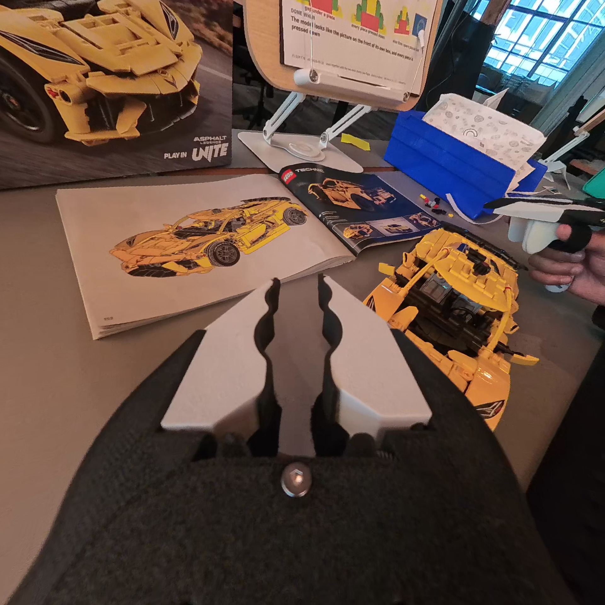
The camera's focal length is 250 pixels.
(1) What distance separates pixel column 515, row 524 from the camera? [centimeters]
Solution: 4.7
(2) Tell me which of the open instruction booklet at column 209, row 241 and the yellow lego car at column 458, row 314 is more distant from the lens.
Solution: open instruction booklet
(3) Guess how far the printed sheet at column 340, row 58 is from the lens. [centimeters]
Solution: 34.2
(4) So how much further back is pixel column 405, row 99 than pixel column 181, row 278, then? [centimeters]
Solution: 18.5
